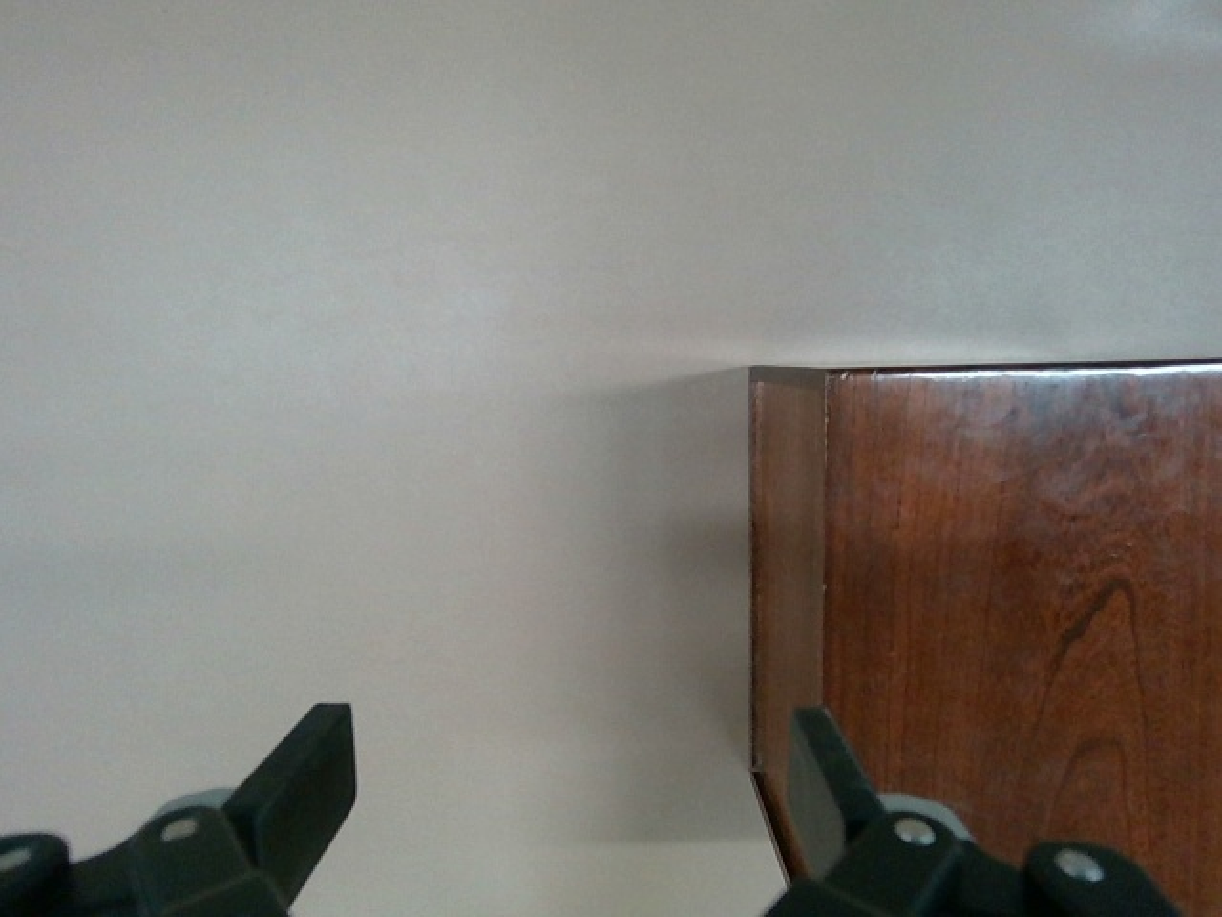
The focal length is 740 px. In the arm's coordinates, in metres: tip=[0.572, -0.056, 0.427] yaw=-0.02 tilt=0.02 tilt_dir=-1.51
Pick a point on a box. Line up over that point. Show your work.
Box: pixel (1032, 610)
Going straight down, the gripper lands at: (604, 488)
Error right in the picture ≈ 0.231 m
Error up in the picture ≈ -0.043 m
Picture right, in the arm's axes = (cos(yaw), sin(yaw)) = (cos(-0.02), sin(-0.02)) = (1.000, -0.020)
Picture up, in the arm's axes = (-sin(yaw), cos(yaw)) = (0.020, 1.000)
Move = error right × picture right + error up × picture up = 0.231 × (1.000, -0.020) + (-0.043) × (0.020, 1.000) = (0.230, -0.048) m
Goal = tip + move = (0.572, -0.056) + (0.230, -0.048) = (0.802, -0.104) m
Distance to move = √(0.230² + (-0.048)²) = 0.235 m
Lined up already (within 0.02 m)? 0.235 ≥ 0.02, so no
